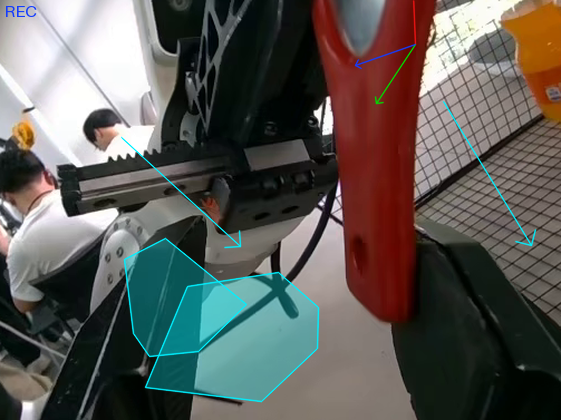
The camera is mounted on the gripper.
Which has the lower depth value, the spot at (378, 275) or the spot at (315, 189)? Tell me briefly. The spot at (378, 275) is the nearer one.
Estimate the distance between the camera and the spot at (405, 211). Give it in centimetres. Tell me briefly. Depth: 6.8 cm.
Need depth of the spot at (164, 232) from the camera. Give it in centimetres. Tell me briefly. 8.9 cm.
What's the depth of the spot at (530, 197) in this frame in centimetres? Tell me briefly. 35.6 cm, roughly.
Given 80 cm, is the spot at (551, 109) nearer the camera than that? yes
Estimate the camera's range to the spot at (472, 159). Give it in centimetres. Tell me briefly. It's roughly 44.4 cm from the lens.
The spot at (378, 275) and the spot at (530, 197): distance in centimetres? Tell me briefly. About 33.5 cm, straight-line.
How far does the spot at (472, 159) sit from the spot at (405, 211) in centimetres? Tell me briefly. About 41.6 cm, straight-line.
